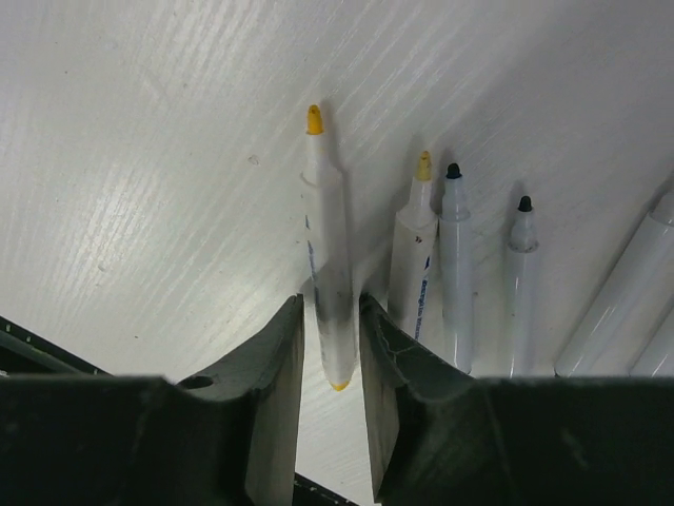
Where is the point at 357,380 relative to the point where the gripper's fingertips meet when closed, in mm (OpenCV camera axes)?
(11, 37, 28)

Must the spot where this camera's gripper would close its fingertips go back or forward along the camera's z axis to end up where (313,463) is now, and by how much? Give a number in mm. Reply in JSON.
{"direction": "forward", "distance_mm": 78}

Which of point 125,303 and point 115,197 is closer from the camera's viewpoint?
point 115,197

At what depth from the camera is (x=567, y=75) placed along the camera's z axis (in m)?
0.098

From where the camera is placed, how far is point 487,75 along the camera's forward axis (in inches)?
3.94

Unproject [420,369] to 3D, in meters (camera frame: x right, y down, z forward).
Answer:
(0.017, 0.023, 0.082)

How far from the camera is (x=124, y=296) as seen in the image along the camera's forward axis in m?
0.169

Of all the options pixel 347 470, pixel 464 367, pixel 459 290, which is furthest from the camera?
pixel 347 470

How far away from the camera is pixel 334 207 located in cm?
12.3

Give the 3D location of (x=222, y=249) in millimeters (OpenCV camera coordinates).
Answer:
(-40, -2, 145)

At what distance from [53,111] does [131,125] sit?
2.5 centimetres

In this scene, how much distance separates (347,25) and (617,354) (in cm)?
14.2

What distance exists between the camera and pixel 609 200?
0.114 metres

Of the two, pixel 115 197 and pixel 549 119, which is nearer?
pixel 549 119

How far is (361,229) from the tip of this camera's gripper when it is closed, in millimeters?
32

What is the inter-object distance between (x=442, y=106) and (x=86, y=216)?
12.6 cm

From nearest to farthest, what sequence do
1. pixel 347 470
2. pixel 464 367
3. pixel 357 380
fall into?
1. pixel 464 367
2. pixel 357 380
3. pixel 347 470

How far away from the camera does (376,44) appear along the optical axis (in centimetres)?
10.0

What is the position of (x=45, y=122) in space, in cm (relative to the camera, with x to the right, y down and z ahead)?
(-9.0, -4.1, 12.6)

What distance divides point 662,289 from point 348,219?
10.0cm

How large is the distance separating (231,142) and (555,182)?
0.305 feet

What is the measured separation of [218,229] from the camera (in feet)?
0.461

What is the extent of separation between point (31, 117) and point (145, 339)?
100 millimetres

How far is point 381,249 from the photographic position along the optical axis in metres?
0.135

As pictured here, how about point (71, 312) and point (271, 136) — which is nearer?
point (271, 136)

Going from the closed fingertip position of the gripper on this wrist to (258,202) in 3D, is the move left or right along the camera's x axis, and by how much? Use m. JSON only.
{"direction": "left", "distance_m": 0.023}

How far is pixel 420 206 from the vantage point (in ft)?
0.383
